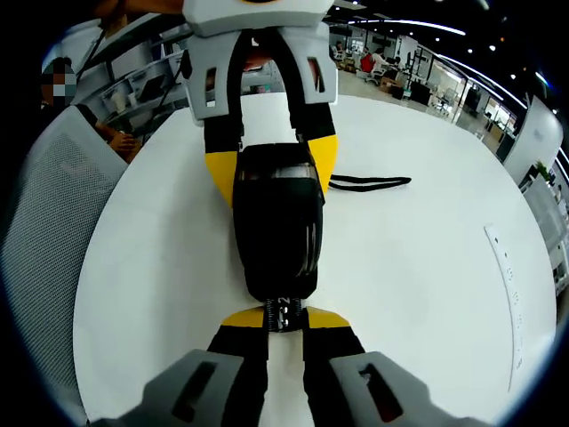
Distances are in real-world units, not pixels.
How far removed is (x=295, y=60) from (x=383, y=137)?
250 millimetres

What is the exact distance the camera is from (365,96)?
2.589 metres

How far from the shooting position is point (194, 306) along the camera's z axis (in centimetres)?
12.1

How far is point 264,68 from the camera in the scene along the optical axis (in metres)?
0.767

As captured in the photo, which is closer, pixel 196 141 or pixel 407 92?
pixel 196 141

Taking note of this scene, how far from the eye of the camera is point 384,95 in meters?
2.807

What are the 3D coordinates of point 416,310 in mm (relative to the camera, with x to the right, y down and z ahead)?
(108, 75, 116)

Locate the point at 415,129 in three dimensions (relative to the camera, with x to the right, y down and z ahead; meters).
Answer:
(0.292, -0.207, 0.318)

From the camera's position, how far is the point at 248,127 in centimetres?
27.6

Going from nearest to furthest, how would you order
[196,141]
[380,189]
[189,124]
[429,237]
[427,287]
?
[427,287], [429,237], [380,189], [196,141], [189,124]

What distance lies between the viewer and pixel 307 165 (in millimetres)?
88

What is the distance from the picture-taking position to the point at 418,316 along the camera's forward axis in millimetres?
113

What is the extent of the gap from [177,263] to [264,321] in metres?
0.100

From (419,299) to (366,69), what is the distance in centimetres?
500.0

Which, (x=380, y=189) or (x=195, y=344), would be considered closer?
(x=195, y=344)

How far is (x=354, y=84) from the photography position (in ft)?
9.938

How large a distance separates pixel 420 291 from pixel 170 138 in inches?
16.66

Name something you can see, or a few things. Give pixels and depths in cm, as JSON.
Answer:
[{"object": "case", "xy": [276, 226], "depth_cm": 8.5}]
